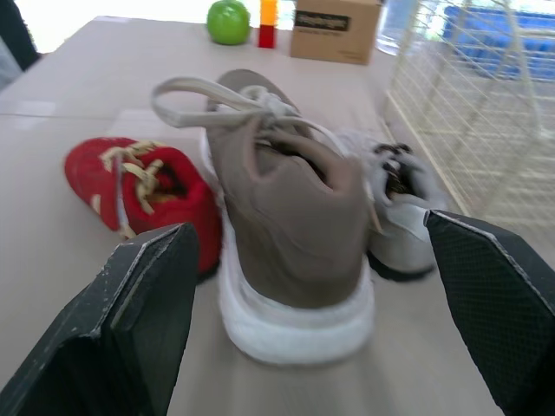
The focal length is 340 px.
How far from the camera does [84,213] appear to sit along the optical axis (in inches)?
9.17

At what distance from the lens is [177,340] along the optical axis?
77 millimetres

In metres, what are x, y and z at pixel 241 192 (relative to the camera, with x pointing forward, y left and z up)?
(0.143, 0.017, 0.006)

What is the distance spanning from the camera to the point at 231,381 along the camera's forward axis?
15.9cm

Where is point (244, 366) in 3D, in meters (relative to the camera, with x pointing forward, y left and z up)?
(0.164, 0.018, -0.077)

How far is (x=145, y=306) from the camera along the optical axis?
62 mm

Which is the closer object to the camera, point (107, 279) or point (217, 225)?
point (107, 279)

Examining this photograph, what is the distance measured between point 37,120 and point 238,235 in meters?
0.29

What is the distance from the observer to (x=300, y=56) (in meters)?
0.53

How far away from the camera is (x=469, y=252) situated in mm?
78

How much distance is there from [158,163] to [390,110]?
0.29 metres

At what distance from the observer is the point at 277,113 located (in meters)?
0.19

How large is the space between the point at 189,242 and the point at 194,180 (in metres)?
0.13

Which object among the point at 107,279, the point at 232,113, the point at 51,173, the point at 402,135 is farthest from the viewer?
the point at 402,135

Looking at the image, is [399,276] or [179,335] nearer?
[179,335]

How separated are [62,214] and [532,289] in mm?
257

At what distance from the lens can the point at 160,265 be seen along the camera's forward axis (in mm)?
70

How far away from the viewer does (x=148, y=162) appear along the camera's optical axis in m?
0.21

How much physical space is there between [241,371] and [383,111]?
337 millimetres

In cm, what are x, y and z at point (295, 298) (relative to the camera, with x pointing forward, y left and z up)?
(15.6, -0.6, -4.2)

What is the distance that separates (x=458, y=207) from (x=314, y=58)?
1.184ft

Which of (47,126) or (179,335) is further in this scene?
(47,126)

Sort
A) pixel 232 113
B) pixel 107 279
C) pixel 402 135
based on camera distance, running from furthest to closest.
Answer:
pixel 402 135, pixel 232 113, pixel 107 279
